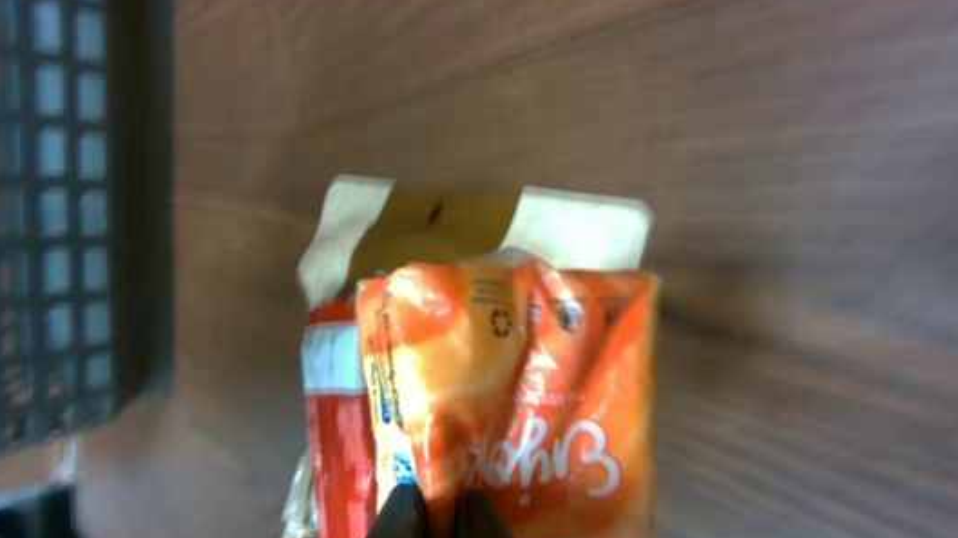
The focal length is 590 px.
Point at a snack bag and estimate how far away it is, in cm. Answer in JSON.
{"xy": [509, 346], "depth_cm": 9.0}
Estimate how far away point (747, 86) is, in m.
0.142
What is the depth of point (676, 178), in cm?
15.6
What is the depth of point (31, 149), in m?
0.343
